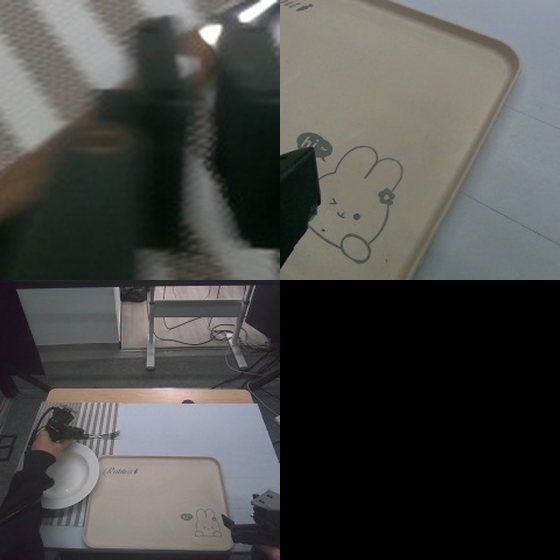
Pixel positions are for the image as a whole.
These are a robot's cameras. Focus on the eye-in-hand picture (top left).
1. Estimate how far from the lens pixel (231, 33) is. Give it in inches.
about 4.1 in
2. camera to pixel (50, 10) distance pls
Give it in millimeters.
about 136 mm
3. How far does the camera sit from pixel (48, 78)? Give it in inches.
about 5.3 in
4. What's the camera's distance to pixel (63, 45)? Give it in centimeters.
about 13.5 cm
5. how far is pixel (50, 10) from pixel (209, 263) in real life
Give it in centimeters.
about 7.4 cm
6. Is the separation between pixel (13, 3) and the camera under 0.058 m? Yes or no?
no
